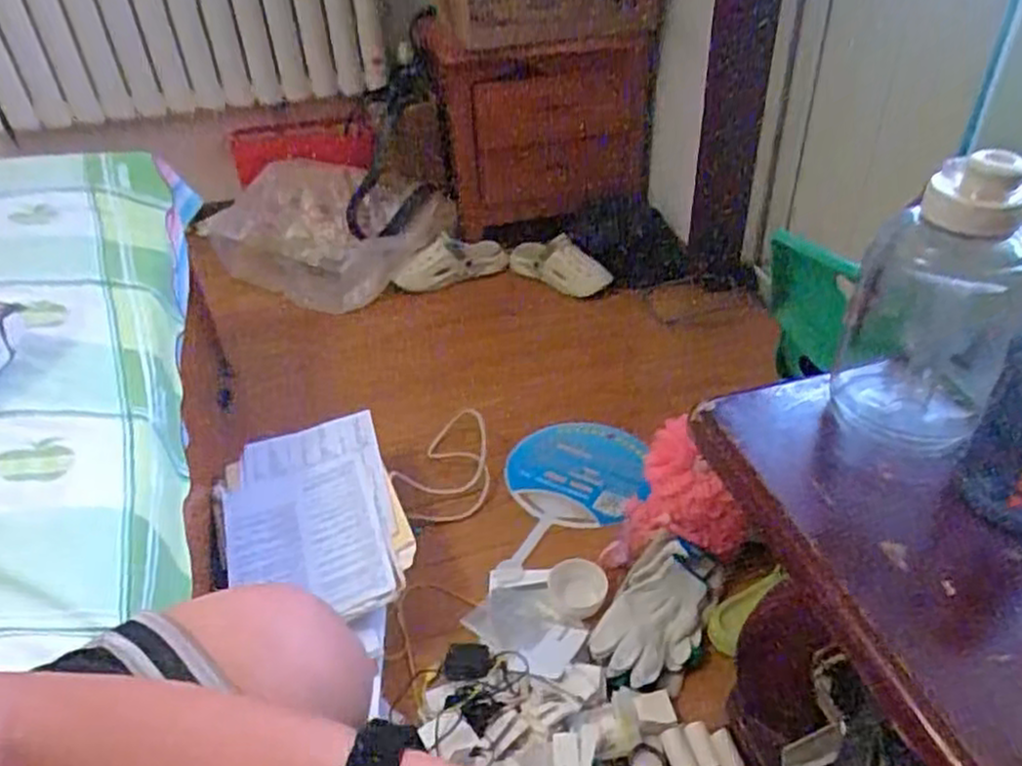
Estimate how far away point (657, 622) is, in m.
1.022
